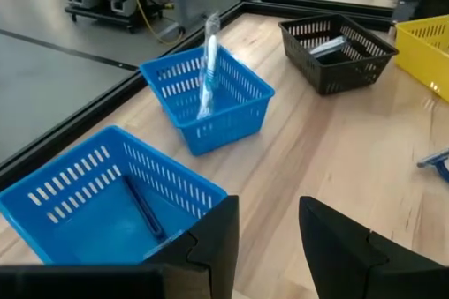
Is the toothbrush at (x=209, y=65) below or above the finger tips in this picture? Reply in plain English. The toothbrush at (x=209, y=65) appears above the finger tips in the picture.
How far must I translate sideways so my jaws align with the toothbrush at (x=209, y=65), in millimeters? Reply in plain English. The left/right gap between the gripper fingers and the toothbrush at (x=209, y=65) measures 55 millimeters left.
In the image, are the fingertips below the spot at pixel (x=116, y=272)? No.
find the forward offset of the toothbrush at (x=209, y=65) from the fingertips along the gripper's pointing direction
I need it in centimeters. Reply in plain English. The toothbrush at (x=209, y=65) lies ahead of the gripper tips, along the gripper axis, by 28.6 centimeters.
